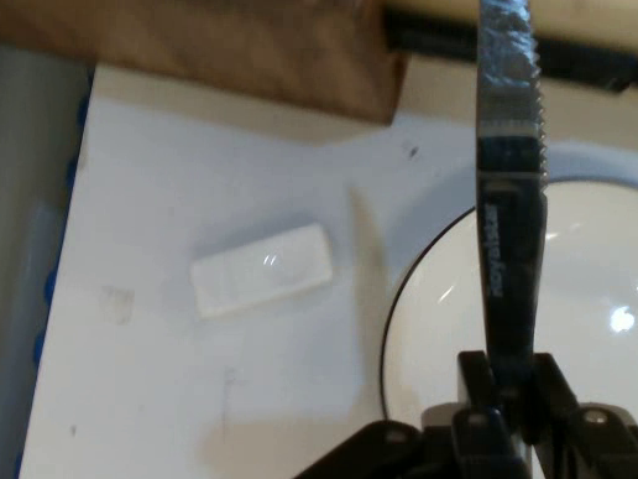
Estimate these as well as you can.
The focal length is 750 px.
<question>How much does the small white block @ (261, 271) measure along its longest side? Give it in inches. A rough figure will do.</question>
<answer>roughly 3 inches</answer>
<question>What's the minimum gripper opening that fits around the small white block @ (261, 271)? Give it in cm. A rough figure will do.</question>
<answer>roughly 3 centimetres</answer>
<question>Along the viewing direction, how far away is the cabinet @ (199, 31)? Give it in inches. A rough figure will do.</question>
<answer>roughly 12 inches</answer>
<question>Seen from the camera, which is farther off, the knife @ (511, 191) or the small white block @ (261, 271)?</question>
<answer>the small white block</answer>
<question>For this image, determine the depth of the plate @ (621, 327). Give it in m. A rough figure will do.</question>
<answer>roughly 0.37 metres</answer>
